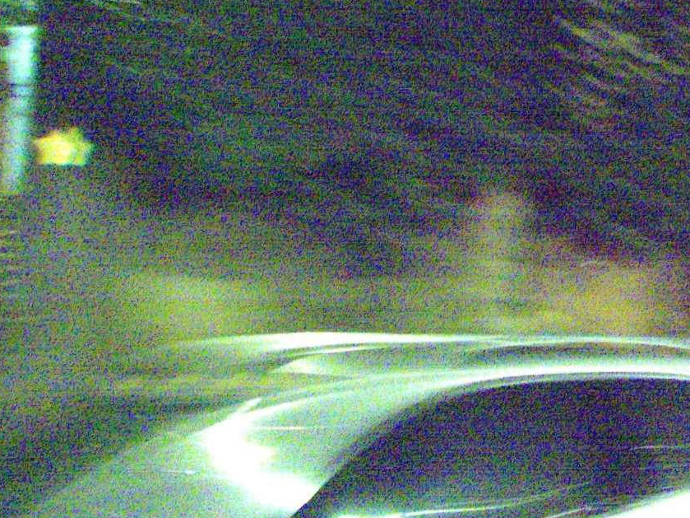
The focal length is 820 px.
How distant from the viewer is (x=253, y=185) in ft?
20.4

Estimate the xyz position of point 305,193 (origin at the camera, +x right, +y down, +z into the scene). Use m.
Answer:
(-0.28, -0.48, 6.44)

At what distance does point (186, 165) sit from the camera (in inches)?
224

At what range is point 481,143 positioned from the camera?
6.42m

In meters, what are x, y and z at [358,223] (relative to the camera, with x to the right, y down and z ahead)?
(0.12, -0.26, 6.47)

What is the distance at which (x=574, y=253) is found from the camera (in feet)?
25.9

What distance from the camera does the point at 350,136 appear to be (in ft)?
19.9

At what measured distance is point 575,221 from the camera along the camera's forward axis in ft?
26.0

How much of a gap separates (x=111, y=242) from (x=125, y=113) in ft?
2.83

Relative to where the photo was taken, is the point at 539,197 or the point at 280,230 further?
the point at 539,197

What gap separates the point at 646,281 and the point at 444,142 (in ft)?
10.4

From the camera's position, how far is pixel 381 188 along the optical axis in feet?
21.6

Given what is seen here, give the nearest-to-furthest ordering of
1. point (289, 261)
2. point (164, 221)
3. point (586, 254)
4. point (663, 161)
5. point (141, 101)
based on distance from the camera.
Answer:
1. point (141, 101)
2. point (164, 221)
3. point (289, 261)
4. point (663, 161)
5. point (586, 254)

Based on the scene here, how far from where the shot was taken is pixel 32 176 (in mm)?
5543

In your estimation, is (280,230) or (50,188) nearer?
(50,188)

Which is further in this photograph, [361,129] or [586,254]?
[586,254]

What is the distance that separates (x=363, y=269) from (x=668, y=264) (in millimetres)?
3956

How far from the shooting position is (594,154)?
7.17m

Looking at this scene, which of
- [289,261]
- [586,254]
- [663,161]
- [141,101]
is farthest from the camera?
[586,254]

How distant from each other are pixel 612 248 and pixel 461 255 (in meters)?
2.01

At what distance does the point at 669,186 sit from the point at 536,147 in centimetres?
202

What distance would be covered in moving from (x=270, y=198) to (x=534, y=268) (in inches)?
103

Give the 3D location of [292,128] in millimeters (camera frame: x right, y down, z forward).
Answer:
(-345, -882, 6009)
